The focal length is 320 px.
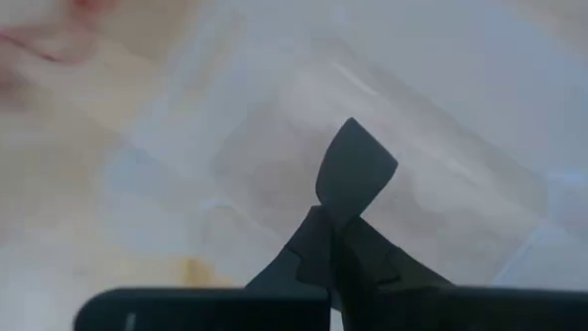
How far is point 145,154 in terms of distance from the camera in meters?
0.19

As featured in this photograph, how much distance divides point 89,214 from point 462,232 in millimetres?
217

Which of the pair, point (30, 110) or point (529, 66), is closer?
point (529, 66)

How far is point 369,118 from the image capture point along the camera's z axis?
0.17 m

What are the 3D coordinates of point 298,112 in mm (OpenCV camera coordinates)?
(3, -29, 176)

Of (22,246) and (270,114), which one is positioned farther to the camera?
(22,246)

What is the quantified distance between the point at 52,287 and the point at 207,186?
12.2cm

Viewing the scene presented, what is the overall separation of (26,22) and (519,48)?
272mm

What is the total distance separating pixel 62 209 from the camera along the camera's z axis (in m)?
0.19

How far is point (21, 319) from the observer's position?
0.20 m

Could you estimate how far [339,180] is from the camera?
12.1 centimetres

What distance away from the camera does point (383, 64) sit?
0.17 meters

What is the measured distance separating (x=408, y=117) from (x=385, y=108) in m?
0.01

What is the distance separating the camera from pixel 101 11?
0.18 metres

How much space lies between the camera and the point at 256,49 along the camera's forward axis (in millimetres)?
175

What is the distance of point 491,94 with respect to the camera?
16.9 cm

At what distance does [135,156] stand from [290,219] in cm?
9.7

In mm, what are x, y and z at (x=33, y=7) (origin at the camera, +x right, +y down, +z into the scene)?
(-149, -90, 182)

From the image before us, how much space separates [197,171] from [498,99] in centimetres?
16.8

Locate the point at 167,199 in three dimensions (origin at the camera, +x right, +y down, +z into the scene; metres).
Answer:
(-0.074, 0.020, 0.187)
